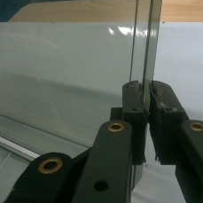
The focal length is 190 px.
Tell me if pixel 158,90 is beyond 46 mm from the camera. Yes.
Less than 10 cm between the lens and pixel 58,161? Yes.
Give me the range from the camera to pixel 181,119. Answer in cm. 7.5
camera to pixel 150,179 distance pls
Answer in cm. 14.3
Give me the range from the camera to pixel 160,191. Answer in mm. 136
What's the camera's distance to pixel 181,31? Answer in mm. 218
